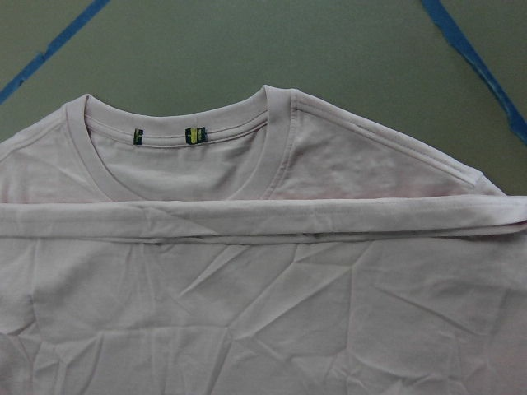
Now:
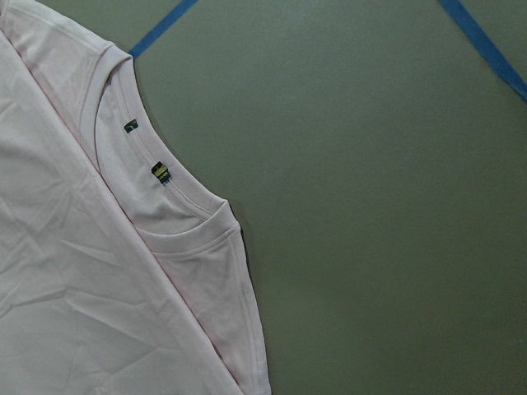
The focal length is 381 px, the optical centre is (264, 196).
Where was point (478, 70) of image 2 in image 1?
[421, 36]
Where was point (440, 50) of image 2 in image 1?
[385, 15]
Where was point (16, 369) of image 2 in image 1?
out of view
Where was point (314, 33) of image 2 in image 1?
out of view
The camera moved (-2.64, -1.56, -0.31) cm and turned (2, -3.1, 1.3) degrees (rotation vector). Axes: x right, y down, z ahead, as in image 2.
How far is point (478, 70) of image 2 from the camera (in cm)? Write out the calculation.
Match in image 1: (421, 36)
Lens distortion: small
Corrected for the turn = (421, 36) rotated by (-2, 3.1, -1.3) degrees = (440, 44)
Shift in x = 440 - 478 = -38 px
Pixels from centre = 440 - 264 = 176 px
Depth = (focal length · move right - pixels from centre · move ahead) / shift = (381 · (-2.64) - 176 · (-0.31)) / (-38) = (-1005.84 - (-54.56)) / (-38) = -951.28 / (-38) = 25.0 cm
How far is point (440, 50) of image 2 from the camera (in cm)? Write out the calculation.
Match in image 1: (385, 15)
Lens distortion: small
Corrected for the turn = (385, 15) rotated by (-2, 3.1, -1.3) degrees = (402, 25)
Shift in x = 402 - 440 = -38 px
Pixels from centre = 402 - 264 = 138 px
Depth = (focal length · move right - pixels from centre · move ahead) / shift = (381 · (-2.64) - 138 · (-0.31)) / (-38) = (-1005.84 - (-42.78)) / (-38) = -963.06 / (-38) = 25.3 cm
